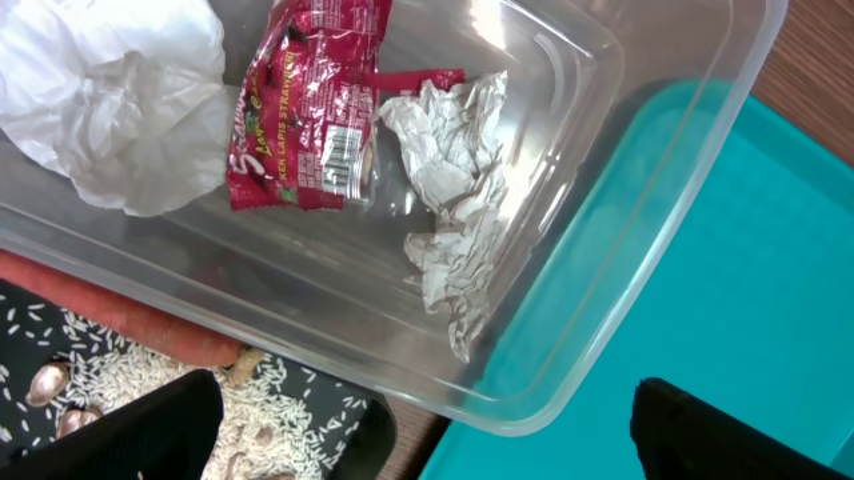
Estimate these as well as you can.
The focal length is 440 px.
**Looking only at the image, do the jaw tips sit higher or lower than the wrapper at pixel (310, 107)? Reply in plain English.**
The jaw tips are lower in the image.

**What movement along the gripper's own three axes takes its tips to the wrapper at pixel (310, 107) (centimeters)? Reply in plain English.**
The three-part move needed to put the fingertips on the wrapper is 5.4 cm to the left, 4.0 cm up and 13.6 cm forward.

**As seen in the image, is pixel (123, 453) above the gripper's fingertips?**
No.

